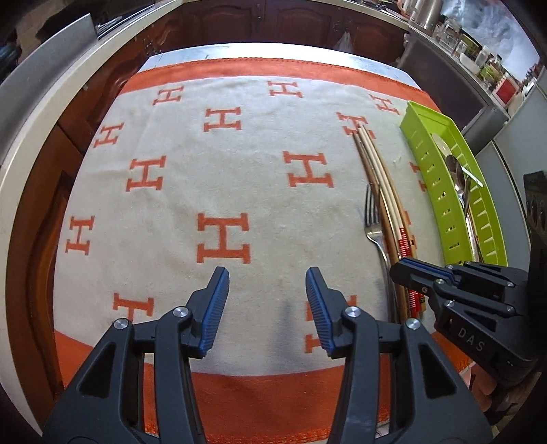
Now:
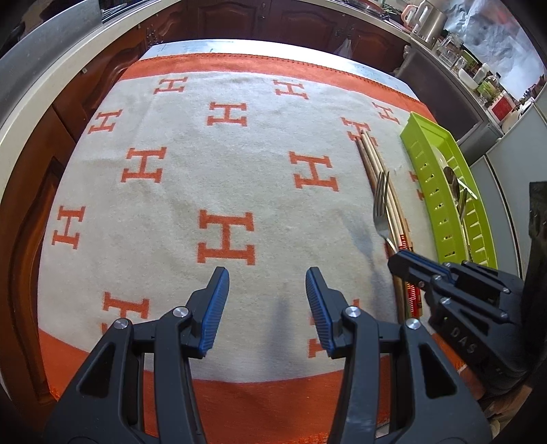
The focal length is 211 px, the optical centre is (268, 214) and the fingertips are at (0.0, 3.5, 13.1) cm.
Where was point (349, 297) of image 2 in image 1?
[347, 294]
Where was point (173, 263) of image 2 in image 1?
[175, 264]
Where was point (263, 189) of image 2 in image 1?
[257, 189]
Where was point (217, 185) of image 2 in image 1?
[213, 189]
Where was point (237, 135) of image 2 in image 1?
[231, 139]
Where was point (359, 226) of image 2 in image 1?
[355, 221]
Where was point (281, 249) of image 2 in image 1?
[275, 247]
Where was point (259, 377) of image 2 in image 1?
[256, 371]
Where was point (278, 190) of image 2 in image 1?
[271, 190]
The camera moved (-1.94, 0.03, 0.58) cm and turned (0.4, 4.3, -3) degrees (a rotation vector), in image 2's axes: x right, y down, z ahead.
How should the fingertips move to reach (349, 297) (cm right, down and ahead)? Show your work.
In image 1: (347, 294)
Lens distortion: too large to triangulate
Estimated depth: about 16.3 cm
Right of the camera: about 7.1 cm
Down from the camera: about 7.2 cm
From the fingertips = (right, down, depth) - fingertips = (7.1, 7.2, 16.3) - (0.0, 3.5, 13.1) = (7.1, 3.7, 3.2) cm
Between the fingers? no
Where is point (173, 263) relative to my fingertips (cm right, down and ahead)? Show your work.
In image 1: (175, 264)
Lens distortion: too large to triangulate
Estimated depth: about 15.3 cm
Right of the camera: about -7.5 cm
Down from the camera: about 3.9 cm
From the fingertips = (right, down, depth) - fingertips = (-7.5, 3.9, 15.3) - (0.0, 3.5, 13.1) = (-7.5, 0.4, 2.2) cm
Between the fingers? no
